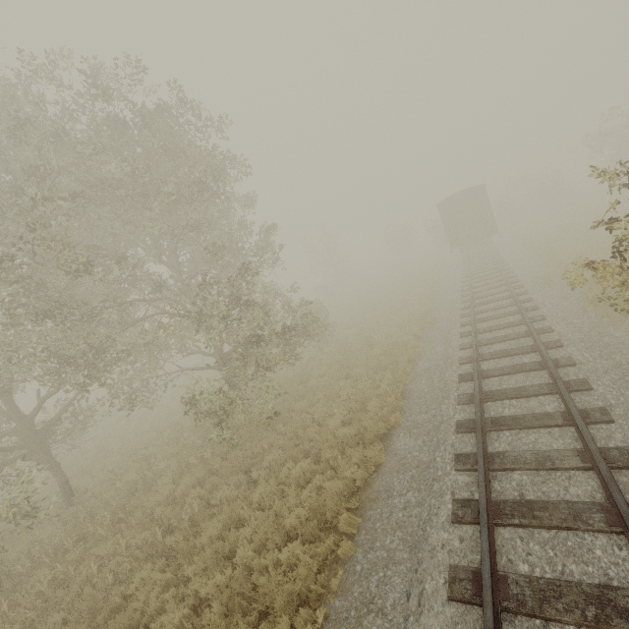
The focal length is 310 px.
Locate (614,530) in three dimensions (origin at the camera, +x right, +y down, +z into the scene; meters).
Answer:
(3.56, 2.56, 3.73)

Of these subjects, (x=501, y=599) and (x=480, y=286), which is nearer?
(x=501, y=599)

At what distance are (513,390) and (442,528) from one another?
3696 millimetres

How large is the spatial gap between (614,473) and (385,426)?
4.57 meters

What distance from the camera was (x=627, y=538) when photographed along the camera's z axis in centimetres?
359

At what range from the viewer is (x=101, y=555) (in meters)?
7.79

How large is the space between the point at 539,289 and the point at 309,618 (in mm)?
13145

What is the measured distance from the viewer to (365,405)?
30.2 ft

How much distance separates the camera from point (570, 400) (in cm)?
573

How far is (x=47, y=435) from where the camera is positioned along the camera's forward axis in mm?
11961

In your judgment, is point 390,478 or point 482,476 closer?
point 482,476

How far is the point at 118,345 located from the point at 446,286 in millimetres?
17412

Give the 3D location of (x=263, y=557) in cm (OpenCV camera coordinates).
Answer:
(-98, 469, 606)

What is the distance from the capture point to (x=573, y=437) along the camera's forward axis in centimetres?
523

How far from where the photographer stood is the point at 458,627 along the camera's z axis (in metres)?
3.49

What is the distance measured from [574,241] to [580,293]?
9.28 m

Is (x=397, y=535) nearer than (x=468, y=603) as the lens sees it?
No

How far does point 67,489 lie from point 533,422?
14343 millimetres

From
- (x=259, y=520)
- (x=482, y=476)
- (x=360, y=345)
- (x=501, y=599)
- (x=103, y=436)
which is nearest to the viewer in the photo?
(x=501, y=599)

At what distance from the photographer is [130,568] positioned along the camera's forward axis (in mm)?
6832

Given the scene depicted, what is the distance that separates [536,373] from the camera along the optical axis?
23.9 feet

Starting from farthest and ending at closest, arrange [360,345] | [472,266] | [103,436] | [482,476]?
1. [472,266]
2. [103,436]
3. [360,345]
4. [482,476]

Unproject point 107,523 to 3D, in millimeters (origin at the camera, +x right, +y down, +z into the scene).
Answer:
(-6013, 6070, 9141)
